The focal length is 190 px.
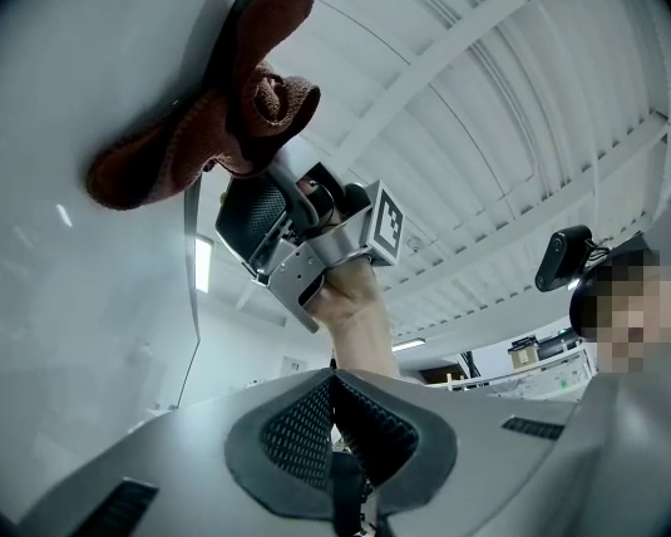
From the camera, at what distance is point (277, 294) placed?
0.503 feet

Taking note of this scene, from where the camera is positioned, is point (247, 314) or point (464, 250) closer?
point (464, 250)

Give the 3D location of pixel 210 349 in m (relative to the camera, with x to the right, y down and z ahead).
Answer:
(-1.890, 1.212, 2.422)

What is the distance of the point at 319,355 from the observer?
133.11 inches

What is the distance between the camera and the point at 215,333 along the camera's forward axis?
2.579 meters

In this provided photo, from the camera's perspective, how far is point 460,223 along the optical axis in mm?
1438

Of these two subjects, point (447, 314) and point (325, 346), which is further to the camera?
point (325, 346)

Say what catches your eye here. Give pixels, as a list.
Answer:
- cloth (231, 113)

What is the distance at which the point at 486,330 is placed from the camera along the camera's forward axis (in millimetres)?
2773

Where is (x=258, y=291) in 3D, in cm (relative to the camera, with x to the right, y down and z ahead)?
(-120.1, 36.3, 284.6)

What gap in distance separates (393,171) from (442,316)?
2.593m

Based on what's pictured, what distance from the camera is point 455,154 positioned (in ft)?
3.358

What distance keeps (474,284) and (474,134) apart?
1795 mm

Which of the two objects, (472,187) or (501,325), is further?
(501,325)

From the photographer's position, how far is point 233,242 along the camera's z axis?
6.87 inches

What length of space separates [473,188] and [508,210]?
44.0 centimetres

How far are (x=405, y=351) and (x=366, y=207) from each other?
456.4cm

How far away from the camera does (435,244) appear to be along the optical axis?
166.9 cm
